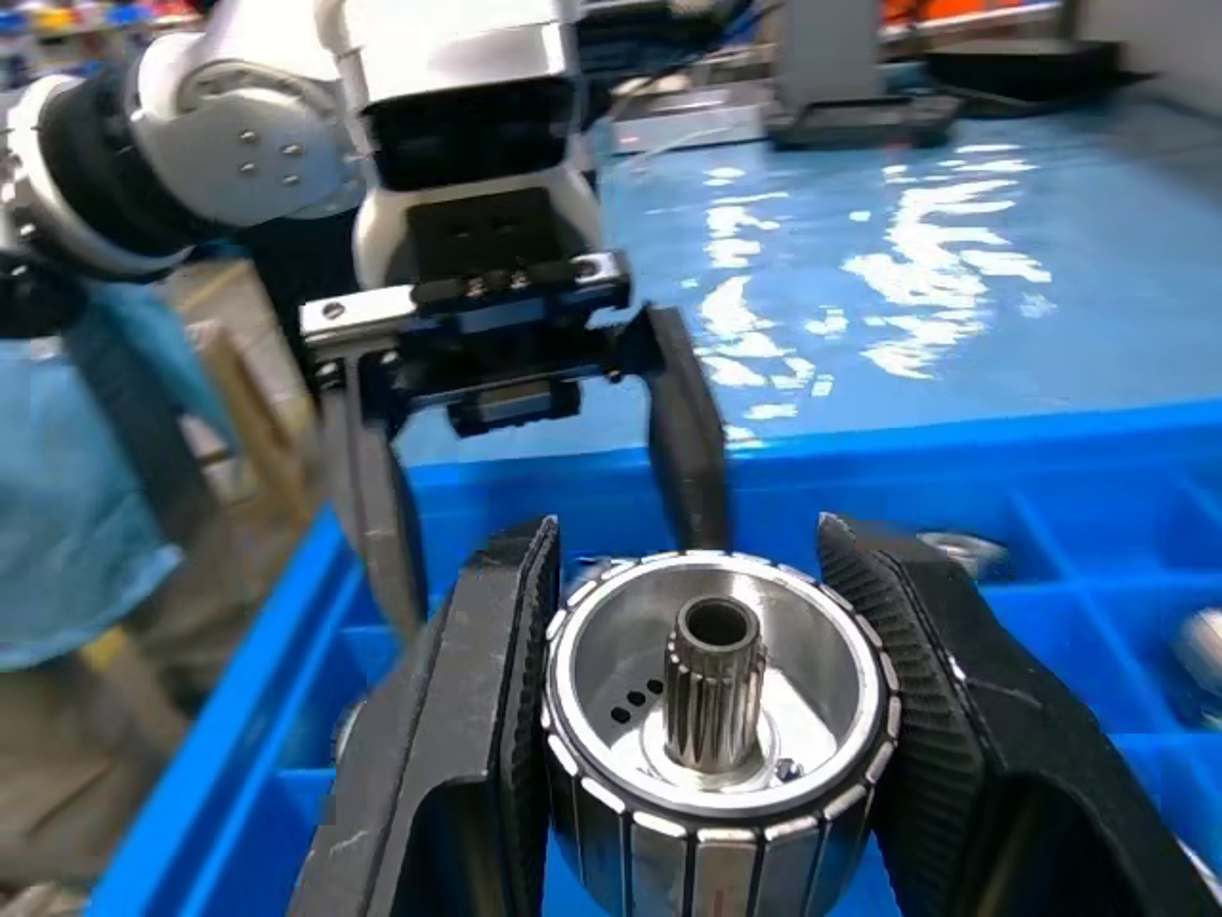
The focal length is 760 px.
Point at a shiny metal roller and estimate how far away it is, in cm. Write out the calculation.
Position in the image: (715, 698)
Edge pixels: (545, 734), (896, 734)
Apparent size = 896 - 545 = 351 px
True size ≈ 3.2 cm
Distance from the camera = focal length * true size / apparent size = 760 * 3.2 / 351 = 6.9 cm
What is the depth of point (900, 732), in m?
0.070
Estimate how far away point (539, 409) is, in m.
0.196
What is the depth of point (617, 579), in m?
0.082
